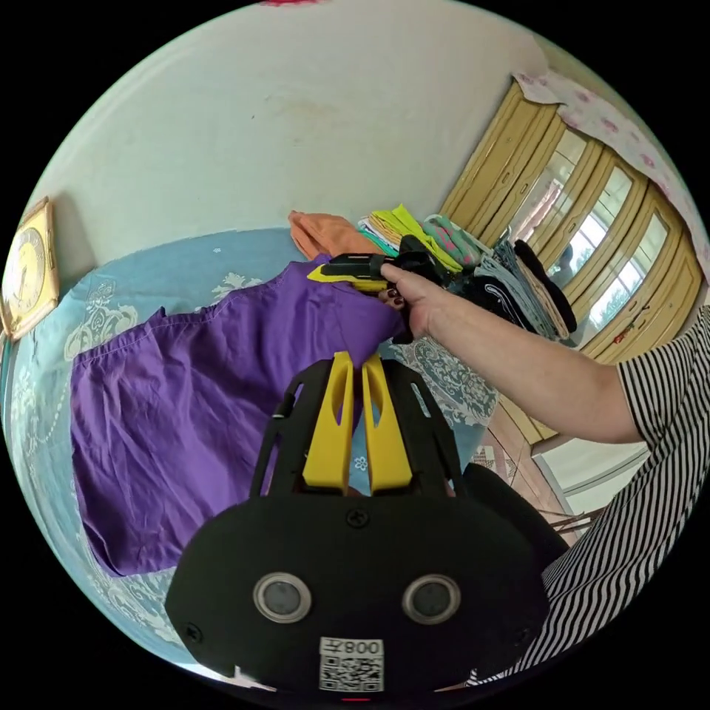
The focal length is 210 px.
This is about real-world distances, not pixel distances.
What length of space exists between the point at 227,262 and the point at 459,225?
1565 millimetres

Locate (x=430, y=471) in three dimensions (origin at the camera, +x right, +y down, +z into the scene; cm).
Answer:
(2.5, 3.8, 6.3)

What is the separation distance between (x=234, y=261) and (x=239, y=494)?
63.4cm

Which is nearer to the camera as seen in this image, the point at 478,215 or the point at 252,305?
the point at 252,305

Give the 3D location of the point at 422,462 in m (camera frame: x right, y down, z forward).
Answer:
(0.023, 0.036, 0.066)

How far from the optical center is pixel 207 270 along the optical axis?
1.578 ft

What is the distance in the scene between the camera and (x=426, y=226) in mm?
935

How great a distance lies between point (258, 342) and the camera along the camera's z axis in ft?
1.28

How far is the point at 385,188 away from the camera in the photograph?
0.93 m

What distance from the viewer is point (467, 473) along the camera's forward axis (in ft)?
1.31

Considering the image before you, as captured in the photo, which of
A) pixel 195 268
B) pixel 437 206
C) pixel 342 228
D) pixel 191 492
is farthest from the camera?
pixel 437 206

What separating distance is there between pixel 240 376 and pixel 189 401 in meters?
0.10

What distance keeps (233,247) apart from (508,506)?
1.06 m

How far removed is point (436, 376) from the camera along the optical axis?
53.5cm

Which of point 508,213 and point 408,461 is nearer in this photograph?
point 408,461

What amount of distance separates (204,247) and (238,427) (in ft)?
2.12

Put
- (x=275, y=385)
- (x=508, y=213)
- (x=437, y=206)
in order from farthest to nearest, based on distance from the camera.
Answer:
(x=437, y=206) > (x=508, y=213) > (x=275, y=385)

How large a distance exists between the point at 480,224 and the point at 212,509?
1.86 metres

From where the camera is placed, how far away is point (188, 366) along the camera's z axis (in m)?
0.29

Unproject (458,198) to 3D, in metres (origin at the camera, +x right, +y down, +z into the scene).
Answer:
(0.755, -1.213, 1.154)

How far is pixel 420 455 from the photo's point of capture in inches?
2.68

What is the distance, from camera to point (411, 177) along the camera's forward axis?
94.1cm

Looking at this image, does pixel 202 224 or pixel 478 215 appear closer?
pixel 202 224
